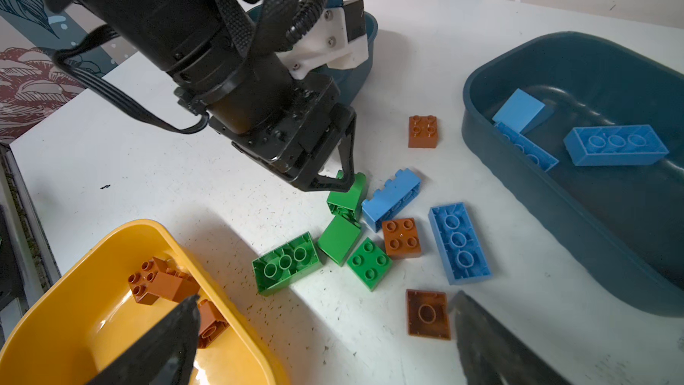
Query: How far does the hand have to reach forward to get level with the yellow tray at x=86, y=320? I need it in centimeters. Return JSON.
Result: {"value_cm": 10.8}
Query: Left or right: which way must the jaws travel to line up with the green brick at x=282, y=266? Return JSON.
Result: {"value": "left"}
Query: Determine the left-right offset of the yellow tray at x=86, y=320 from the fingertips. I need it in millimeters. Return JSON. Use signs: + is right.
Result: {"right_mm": -247}
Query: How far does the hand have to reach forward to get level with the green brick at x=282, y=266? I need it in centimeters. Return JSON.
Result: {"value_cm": 12.0}
